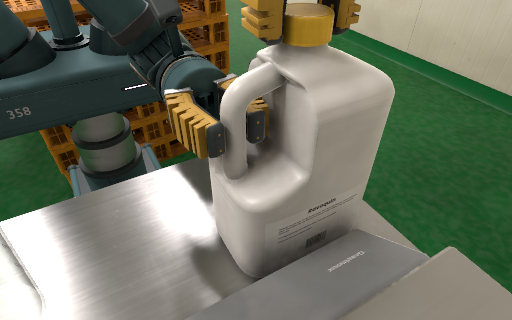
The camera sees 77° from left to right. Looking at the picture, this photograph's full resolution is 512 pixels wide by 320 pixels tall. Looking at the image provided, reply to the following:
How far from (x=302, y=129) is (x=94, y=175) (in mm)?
722

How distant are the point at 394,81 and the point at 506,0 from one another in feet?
2.863

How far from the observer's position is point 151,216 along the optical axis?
44.6 cm

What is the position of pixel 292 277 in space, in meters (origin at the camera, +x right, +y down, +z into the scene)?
(0.036, 0.116, 0.320)

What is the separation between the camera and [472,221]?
1.595 meters

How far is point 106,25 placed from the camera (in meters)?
0.358

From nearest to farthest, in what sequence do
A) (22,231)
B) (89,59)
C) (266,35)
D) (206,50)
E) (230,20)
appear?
(266,35), (22,231), (89,59), (206,50), (230,20)

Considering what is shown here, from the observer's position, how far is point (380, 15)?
3.094 m

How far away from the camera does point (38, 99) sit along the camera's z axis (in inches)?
23.26

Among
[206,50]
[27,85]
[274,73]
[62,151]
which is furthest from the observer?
[206,50]

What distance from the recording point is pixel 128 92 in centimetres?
66.7

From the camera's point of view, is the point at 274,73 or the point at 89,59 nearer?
the point at 274,73

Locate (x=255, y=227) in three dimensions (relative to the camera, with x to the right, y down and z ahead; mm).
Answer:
(0, 65, 312)

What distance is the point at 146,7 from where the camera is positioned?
366mm

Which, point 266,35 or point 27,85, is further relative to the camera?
point 27,85

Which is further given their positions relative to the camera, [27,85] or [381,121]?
[27,85]

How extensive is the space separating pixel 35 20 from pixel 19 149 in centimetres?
88.0

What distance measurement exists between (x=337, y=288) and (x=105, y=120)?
0.682m

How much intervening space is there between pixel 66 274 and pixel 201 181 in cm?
20.9

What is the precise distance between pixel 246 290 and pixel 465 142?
7.404 feet

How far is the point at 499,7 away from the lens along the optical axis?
2.240 metres

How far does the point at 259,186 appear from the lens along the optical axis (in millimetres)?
306

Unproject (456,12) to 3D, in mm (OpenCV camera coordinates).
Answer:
(1540, -1133, 2493)
